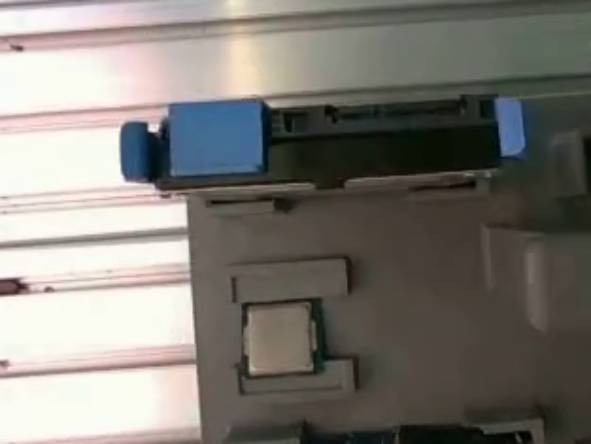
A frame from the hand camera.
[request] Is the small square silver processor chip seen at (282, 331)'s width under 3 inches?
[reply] yes
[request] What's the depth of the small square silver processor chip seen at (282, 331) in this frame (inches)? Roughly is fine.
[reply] 14 inches
